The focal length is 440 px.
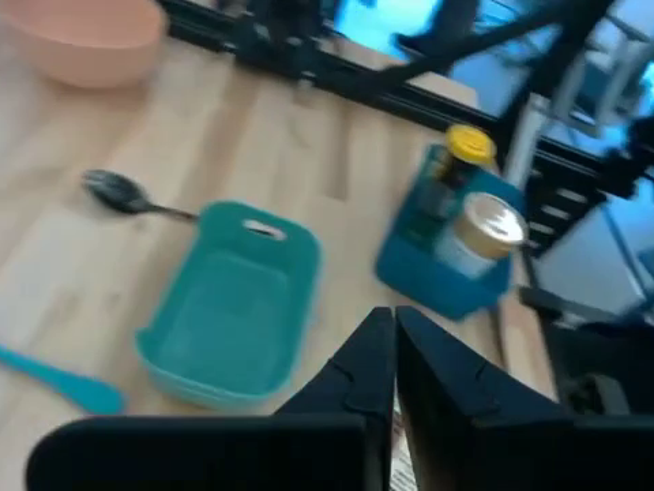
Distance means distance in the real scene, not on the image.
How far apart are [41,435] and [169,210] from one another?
20.6 cm

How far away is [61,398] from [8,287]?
9.7cm

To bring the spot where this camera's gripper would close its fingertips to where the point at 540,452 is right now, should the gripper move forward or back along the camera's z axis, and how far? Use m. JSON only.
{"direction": "back", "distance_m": 0.070}

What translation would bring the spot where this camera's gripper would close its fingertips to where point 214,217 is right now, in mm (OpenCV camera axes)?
(-109, -43, 260)

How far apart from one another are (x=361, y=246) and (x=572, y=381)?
0.809 feet

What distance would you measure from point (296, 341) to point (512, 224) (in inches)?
8.50

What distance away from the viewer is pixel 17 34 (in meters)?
0.41

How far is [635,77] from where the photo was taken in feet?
2.13

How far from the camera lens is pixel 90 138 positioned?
1.464 ft

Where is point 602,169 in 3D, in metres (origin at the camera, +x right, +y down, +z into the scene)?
(0.461, -0.126, 0.703)

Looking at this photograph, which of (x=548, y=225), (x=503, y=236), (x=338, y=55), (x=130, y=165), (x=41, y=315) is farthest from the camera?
(x=548, y=225)

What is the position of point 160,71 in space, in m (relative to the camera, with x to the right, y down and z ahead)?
(-0.200, -0.209, 0.546)

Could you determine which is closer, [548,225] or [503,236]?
[503,236]

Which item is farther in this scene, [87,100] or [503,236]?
[87,100]

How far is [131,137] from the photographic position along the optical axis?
0.46 meters

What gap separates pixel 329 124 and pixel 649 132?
19.54 inches

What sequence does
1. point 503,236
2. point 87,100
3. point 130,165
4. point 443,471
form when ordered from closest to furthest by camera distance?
point 443,471 < point 503,236 < point 130,165 < point 87,100

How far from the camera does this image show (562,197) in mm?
717

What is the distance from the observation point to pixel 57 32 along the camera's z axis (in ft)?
1.63

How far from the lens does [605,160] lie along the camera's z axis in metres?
0.70

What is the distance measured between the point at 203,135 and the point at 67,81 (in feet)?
0.44

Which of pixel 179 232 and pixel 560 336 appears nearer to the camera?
pixel 179 232

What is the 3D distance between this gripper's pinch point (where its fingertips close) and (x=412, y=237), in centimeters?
32.8

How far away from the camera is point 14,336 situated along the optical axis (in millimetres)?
314

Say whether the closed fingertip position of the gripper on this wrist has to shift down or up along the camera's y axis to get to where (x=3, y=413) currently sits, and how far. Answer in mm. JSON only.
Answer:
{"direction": "down", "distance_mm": 84}

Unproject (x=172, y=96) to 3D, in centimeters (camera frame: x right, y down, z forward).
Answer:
(-17.8, -17.3, 52.5)

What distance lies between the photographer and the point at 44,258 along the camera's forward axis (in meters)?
0.35
